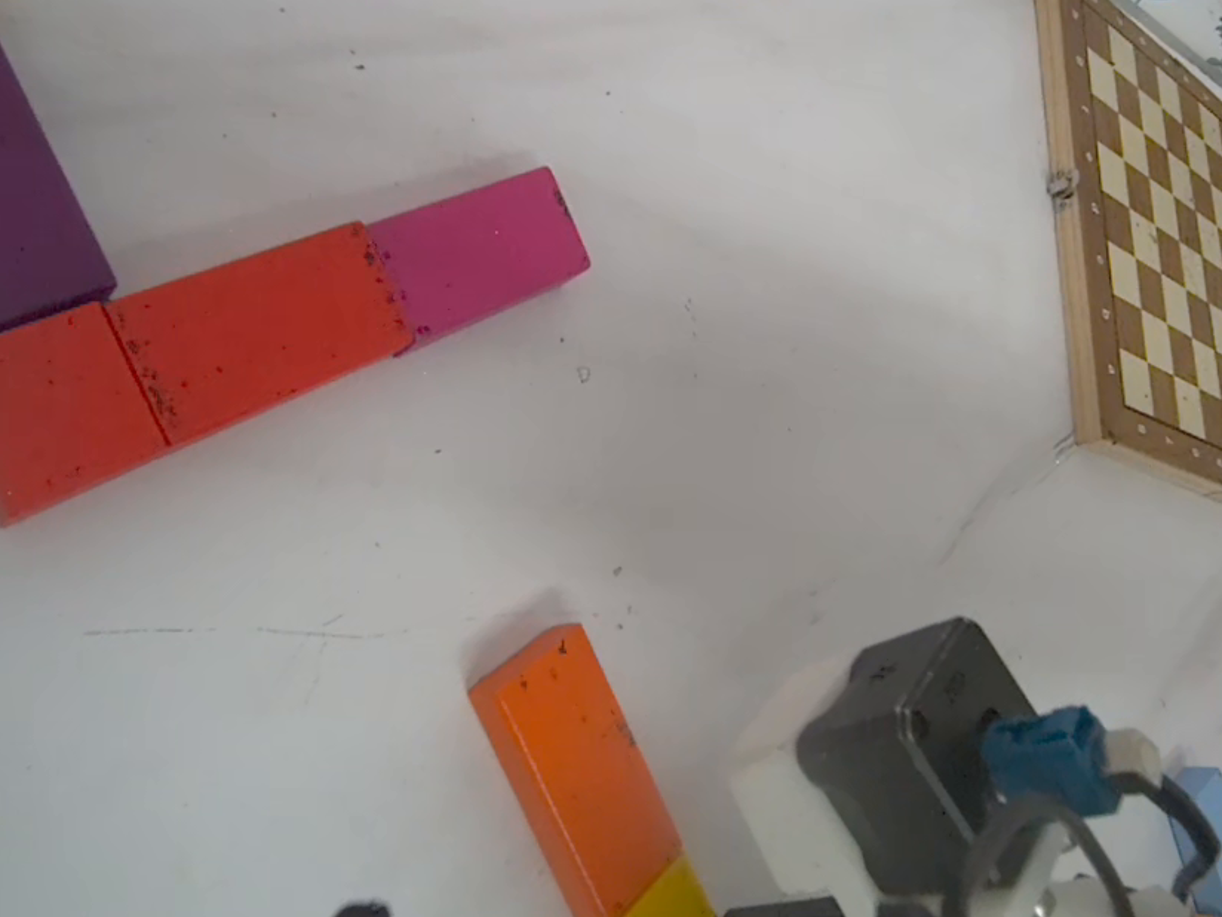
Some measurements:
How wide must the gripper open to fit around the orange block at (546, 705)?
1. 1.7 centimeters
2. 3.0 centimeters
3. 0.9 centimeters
2.
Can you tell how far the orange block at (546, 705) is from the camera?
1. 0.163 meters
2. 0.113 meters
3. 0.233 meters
3.
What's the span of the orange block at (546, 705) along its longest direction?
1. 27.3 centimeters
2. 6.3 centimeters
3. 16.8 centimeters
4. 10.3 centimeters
2.
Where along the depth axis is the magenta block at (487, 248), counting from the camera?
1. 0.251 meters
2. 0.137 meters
1.
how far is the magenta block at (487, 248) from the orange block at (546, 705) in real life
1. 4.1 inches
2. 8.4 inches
1.
